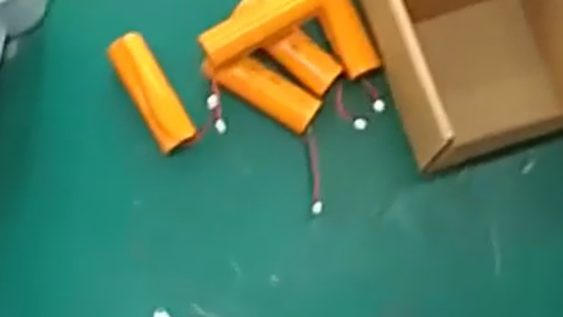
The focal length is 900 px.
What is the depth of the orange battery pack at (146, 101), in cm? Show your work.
Opposite edges: (120, 37), (182, 147)
True span ≈ 7.3 cm
Span in the image = √((182 - 120)² + (147 - 37)²) = 126 px
Depth = focal length × true span / span in the image = 900 × 7.3 / 126 = 52.1 cm
